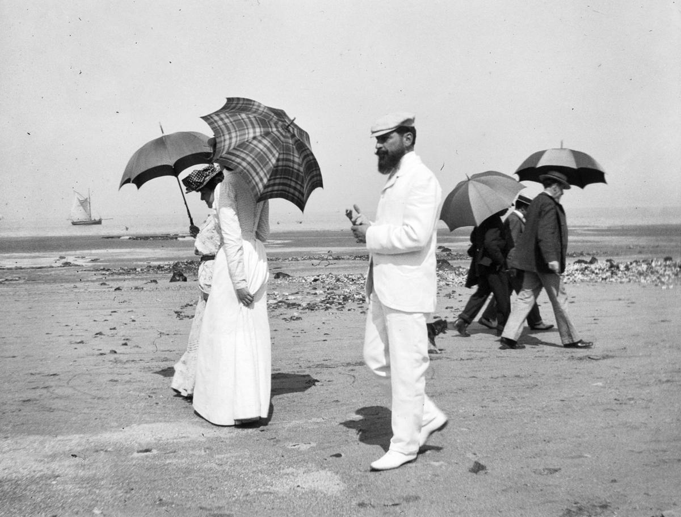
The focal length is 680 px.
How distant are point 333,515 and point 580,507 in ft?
4.04

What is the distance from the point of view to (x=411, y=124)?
3.92m

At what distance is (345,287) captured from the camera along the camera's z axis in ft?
46.0

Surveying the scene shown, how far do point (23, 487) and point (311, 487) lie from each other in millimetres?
1592

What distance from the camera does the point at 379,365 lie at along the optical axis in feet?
13.4

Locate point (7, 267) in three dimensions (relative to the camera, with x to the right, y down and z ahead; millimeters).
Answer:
(-11280, 298, 22906)

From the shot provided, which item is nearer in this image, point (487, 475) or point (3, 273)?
point (487, 475)

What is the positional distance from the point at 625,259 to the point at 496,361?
1614cm

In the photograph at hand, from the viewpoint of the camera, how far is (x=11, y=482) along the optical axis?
12.5 feet

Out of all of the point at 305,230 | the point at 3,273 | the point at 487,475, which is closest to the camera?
the point at 487,475

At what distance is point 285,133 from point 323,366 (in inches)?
111

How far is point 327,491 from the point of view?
145 inches

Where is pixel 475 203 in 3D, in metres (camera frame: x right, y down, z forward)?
(1.66, -0.67, 8.27)

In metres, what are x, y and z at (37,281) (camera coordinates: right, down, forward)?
(-7.80, 0.59, 17.38)

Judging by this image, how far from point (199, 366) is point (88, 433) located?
90 centimetres

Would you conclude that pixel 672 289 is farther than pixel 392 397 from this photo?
Yes

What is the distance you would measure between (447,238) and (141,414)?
40296 millimetres

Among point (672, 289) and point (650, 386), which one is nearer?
point (650, 386)

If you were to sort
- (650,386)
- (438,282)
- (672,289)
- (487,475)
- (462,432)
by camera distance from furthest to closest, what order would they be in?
(438,282), (672,289), (650,386), (462,432), (487,475)

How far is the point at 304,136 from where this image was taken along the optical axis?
516 centimetres

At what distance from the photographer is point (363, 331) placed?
8.80 meters

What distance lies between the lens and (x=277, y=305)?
11.6 metres

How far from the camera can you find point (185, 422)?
16.6 feet
